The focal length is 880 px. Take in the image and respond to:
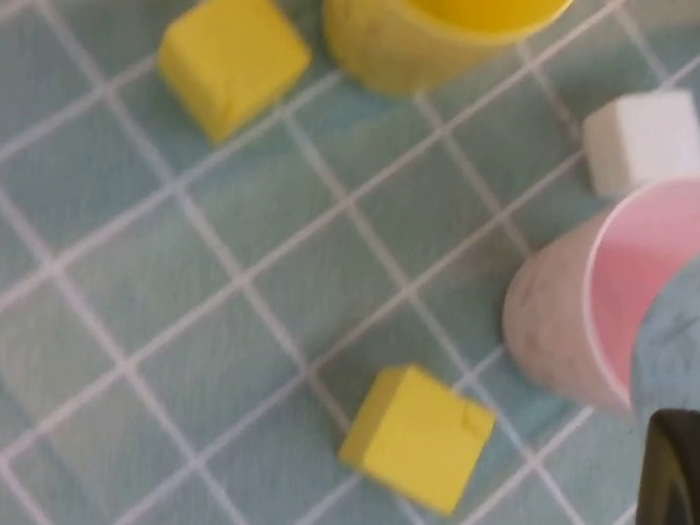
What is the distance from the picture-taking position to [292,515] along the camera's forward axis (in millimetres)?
310

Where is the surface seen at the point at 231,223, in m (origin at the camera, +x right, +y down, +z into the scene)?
(-0.043, -0.014, 0.320)

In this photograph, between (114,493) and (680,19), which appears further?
(680,19)

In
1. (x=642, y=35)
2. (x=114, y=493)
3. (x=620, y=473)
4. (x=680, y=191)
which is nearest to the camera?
(x=680, y=191)

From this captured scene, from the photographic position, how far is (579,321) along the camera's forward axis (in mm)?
267

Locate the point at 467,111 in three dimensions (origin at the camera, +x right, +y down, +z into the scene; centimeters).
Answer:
(4.6, -6.0, 34.8)

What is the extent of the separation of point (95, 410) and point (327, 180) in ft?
0.375

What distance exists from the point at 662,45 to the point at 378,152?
0.137 metres

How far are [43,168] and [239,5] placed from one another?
88mm

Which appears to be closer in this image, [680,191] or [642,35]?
[680,191]

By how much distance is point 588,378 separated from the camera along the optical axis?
276 mm

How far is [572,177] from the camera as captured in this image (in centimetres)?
35.5

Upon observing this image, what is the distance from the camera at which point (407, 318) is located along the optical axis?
33.0 cm

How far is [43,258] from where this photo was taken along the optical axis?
30.5cm

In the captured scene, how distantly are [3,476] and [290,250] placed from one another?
120 millimetres

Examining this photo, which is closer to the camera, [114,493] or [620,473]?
[114,493]

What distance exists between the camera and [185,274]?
31.4cm

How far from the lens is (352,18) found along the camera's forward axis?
0.957 ft

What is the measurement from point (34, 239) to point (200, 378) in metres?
0.073

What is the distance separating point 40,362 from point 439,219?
0.151 meters

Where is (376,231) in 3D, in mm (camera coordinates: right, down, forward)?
(10, -12, 332)

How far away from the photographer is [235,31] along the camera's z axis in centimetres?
29.2

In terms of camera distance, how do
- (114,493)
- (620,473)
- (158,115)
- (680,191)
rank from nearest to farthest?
(680,191), (114,493), (158,115), (620,473)
